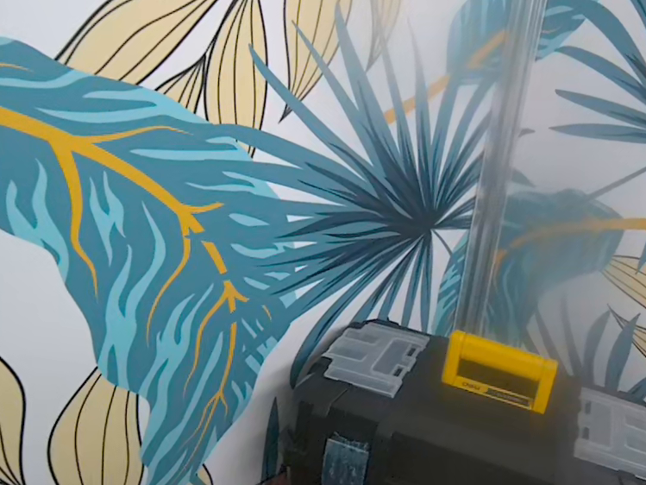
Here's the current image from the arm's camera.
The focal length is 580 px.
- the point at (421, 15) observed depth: 699 millimeters
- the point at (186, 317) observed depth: 631 millimeters
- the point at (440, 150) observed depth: 786 millimeters
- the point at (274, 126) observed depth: 630 millimeters
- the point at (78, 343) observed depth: 573 millimeters
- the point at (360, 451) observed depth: 584 millimeters
